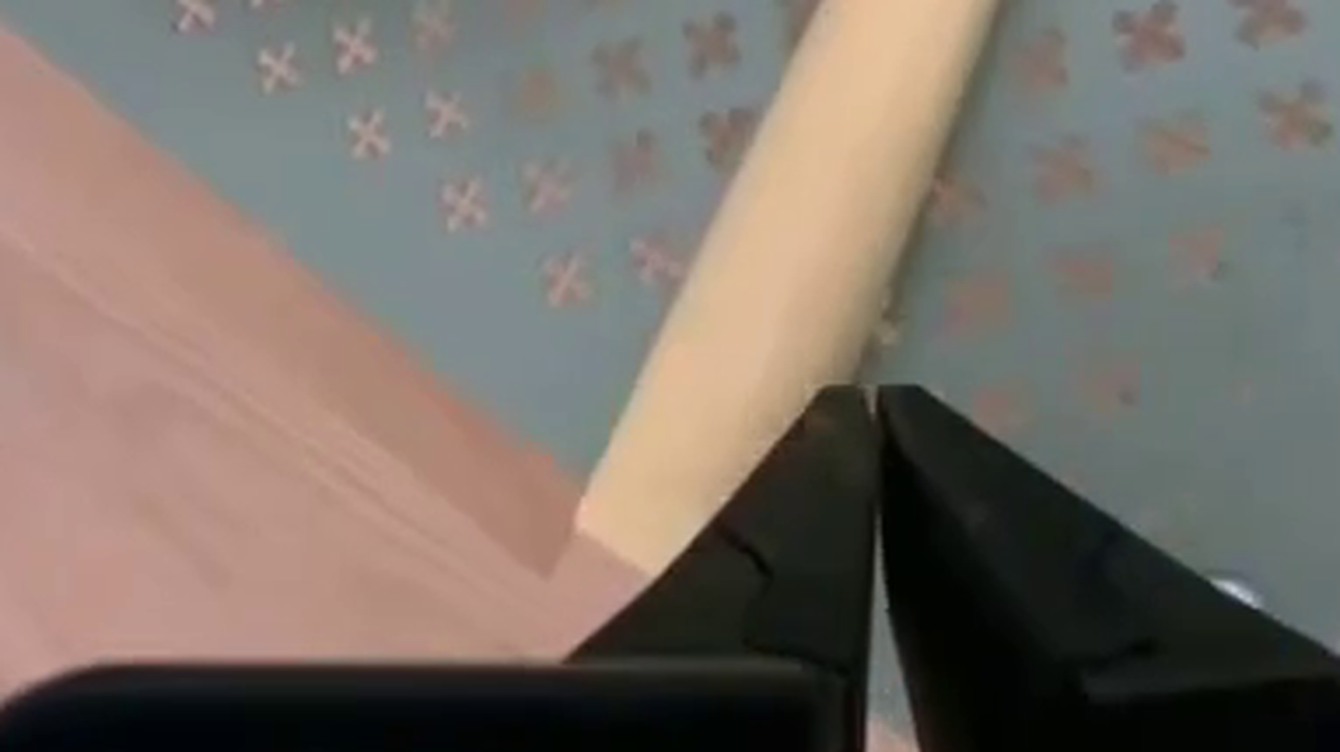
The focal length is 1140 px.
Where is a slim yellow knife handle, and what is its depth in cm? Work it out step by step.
Position in the image: (907, 61)
Edge pixels: (776, 91), (934, 166)
Size in the image = √((934 − 776)² + (166 − 91)²) = 175 px
Actual size ≈ 1.9 cm
Distance from the camera = focal length × actual size / size in the image = 1140 × 1.9 / 175 = 12.4 cm
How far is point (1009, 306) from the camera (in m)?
0.119
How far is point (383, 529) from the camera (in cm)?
31.7
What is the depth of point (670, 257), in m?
0.130
